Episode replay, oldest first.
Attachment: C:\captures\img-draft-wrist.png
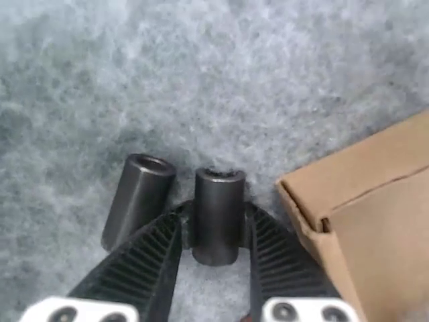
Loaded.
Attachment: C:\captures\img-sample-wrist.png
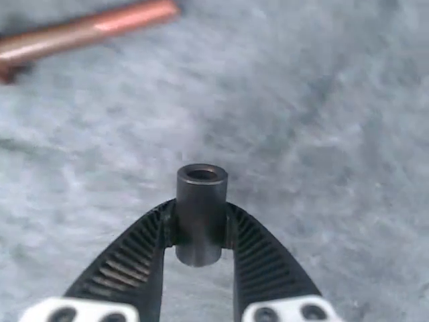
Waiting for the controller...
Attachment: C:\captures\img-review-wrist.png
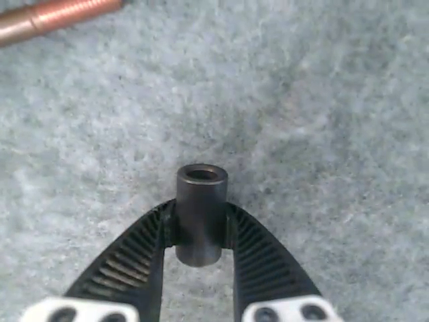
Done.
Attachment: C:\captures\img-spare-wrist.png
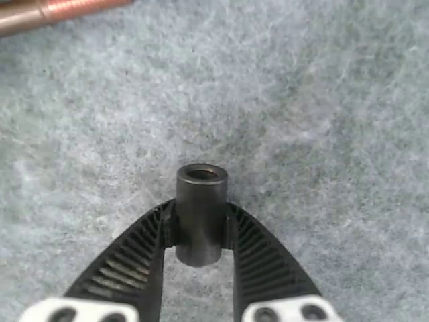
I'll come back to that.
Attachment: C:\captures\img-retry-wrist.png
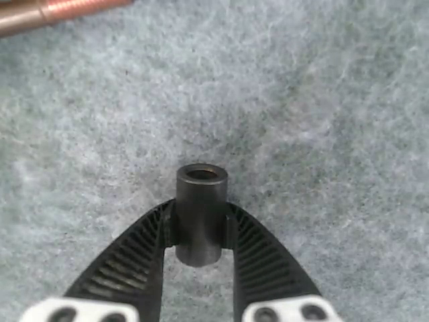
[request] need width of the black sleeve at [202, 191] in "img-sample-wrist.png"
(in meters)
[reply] 0.019
